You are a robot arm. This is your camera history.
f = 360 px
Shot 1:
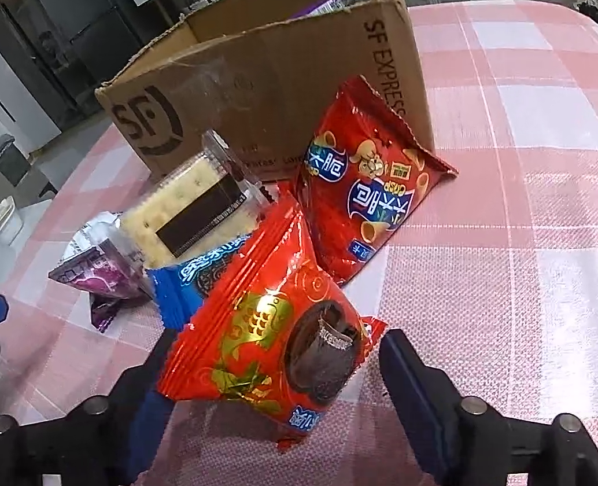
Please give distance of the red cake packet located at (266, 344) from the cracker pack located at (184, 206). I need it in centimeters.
Roughly 11.6 cm
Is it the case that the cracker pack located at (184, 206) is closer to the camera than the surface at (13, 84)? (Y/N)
Y
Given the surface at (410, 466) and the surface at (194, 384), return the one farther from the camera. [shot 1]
The surface at (410, 466)
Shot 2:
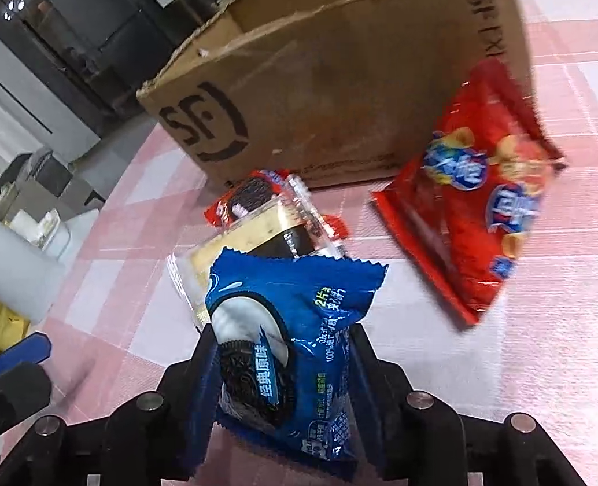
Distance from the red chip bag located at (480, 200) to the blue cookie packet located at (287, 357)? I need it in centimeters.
Roughly 9.5 cm
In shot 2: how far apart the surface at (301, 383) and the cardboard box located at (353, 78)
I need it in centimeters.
Roughly 13.5 cm
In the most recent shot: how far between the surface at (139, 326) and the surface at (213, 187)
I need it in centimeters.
Roughly 14.5 cm
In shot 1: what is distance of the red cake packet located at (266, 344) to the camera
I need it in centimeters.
Roughly 10.5 cm
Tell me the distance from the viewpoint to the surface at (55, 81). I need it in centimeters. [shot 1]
Roughly 242.9 cm
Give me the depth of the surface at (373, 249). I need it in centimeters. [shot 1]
Roughly 18.8 cm
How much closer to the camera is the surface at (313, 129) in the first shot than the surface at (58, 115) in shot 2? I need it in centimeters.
262.1 cm
